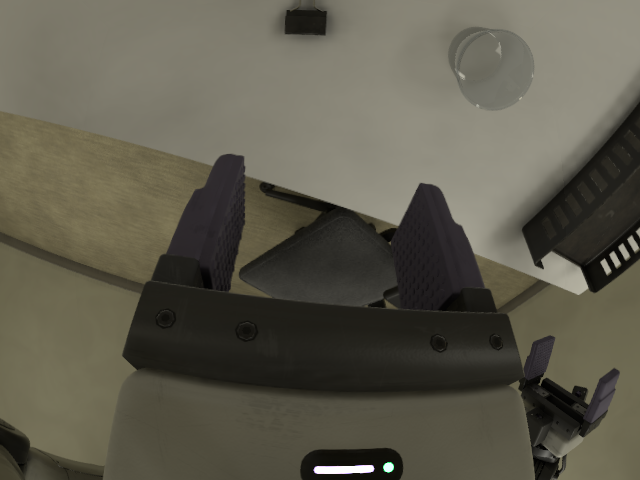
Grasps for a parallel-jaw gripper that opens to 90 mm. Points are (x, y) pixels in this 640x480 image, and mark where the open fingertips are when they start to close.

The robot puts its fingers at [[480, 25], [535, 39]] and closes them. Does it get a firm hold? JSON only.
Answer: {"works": false, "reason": "finger_hits_object"}

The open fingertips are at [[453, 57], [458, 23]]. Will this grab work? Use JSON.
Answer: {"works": false, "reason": "finger_hits_object"}

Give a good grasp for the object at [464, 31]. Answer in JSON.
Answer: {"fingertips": [[440, 32], [469, 49]]}

